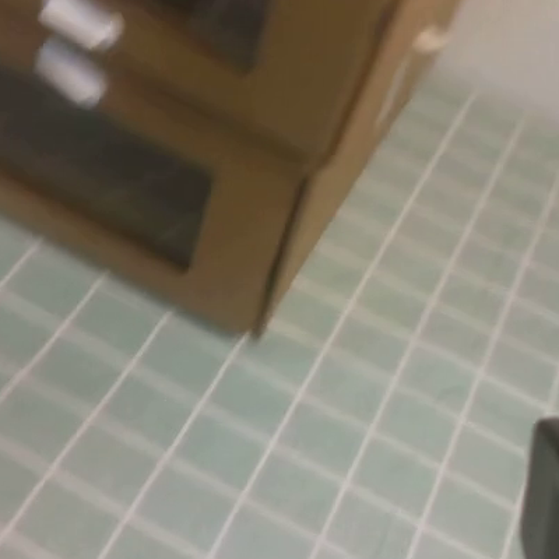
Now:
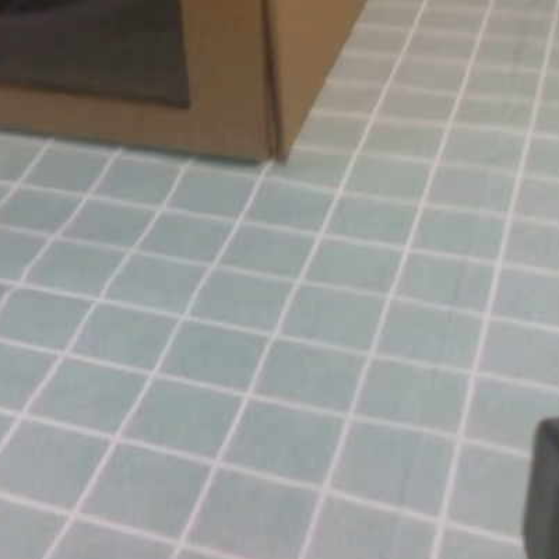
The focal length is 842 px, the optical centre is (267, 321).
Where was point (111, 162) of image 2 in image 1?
[94, 287]
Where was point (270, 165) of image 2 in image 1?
[245, 339]
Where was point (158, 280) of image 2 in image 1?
[114, 452]
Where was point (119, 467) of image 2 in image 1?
out of view
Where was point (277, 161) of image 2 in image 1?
[252, 336]
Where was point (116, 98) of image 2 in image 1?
[118, 234]
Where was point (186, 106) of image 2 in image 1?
[184, 270]
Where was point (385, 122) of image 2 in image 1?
[359, 314]
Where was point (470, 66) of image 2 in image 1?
[448, 271]
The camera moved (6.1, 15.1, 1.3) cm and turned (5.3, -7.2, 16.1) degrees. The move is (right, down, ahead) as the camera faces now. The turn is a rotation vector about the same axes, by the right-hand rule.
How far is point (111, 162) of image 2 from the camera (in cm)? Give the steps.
Match in image 1: (94, 287)
Lens distortion: small
Corrected for the turn = (94, 287) rotated by (-5.3, 7.2, -16.1) degrees = (209, 398)
Disparity in y = 398 - 162 = 236 px
Pixels from centre = 398 - 321 = 77 px
Depth = (focal length · move down - pixels from centre · move ahead) / disparity = (842 · 15.1 - 77 · 1.3) / 236 = (12714.2 - 100.1) / 236 = 12614.1 / 236 = 53.4 cm
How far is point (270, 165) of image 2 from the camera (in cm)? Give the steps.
Match in image 1: (245, 339)
Lens distortion: small
Corrected for the turn = (245, 339) rotated by (-5.3, 7.2, -16.1) degrees = (367, 407)
Disparity in y = 407 - 165 = 242 px
Pixels from centre = 407 - 321 = 86 px
Depth = (focal length · move down - pixels from centre · move ahead) / disparity = (842 · 15.1 - 86 · 1.3) / 242 = (12714.2 - 111.8) / 242 = 12602.4 / 242 = 52.1 cm
